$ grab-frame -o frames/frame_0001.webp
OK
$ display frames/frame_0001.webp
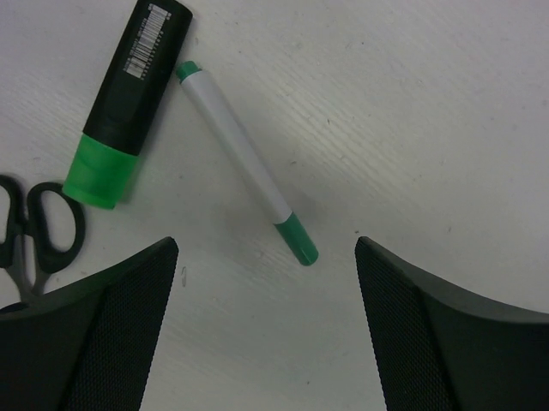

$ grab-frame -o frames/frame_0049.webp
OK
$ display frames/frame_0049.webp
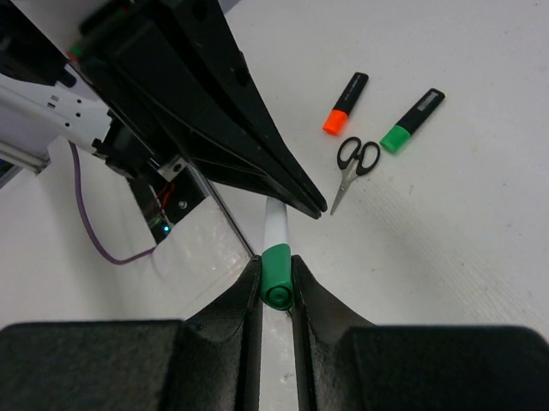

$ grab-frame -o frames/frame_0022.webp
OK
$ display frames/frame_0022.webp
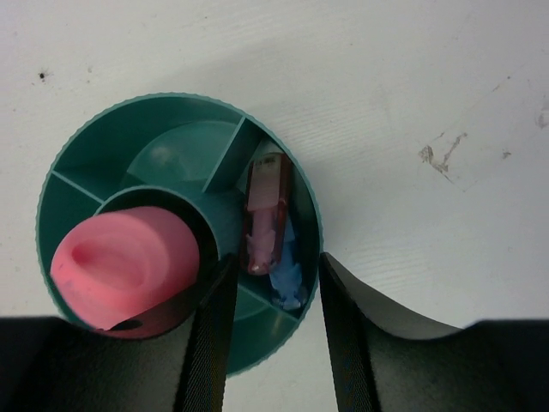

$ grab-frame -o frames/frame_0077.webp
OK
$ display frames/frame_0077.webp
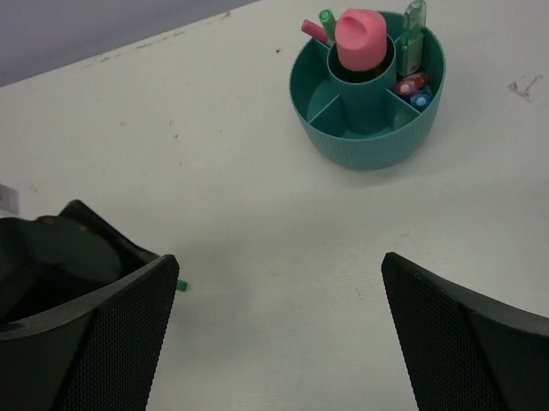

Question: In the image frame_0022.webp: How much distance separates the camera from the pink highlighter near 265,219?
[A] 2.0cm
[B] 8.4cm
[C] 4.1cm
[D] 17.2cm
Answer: [D]

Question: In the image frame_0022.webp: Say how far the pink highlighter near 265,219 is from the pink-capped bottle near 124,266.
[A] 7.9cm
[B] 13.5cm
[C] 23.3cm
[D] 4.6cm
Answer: [A]

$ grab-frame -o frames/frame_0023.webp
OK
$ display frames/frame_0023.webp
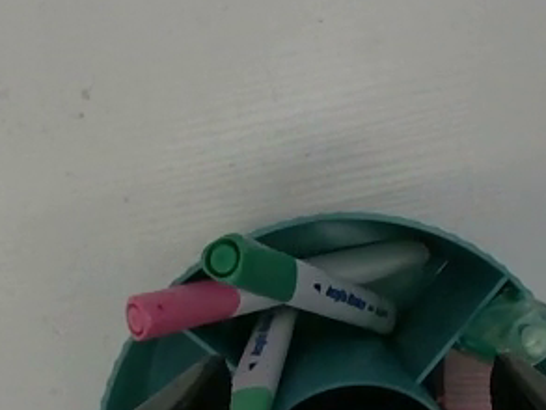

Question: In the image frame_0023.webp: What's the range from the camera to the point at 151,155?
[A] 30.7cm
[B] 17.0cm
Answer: [A]

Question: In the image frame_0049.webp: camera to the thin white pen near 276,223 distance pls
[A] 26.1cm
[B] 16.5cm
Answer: [B]

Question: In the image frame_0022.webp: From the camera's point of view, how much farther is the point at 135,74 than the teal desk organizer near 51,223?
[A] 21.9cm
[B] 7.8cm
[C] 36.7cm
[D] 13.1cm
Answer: [B]

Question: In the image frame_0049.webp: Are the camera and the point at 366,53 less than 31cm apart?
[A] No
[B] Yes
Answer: [A]

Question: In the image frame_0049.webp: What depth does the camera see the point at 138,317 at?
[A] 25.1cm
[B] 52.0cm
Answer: [B]

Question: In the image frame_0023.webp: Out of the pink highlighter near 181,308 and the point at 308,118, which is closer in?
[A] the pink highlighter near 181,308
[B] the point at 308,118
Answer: [A]

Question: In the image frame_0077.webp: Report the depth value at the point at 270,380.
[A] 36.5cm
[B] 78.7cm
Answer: [A]

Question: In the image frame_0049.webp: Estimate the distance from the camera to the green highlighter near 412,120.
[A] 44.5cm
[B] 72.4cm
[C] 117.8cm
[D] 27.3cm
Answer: [A]

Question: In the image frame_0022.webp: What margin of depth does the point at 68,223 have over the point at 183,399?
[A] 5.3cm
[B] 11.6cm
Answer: [B]

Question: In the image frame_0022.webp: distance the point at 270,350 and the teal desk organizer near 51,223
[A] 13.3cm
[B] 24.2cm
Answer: [A]

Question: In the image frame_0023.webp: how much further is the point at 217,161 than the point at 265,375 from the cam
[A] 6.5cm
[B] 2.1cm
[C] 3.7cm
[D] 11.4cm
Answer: [D]

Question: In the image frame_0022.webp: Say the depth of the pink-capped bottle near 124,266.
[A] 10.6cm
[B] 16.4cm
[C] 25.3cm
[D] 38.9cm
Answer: [A]

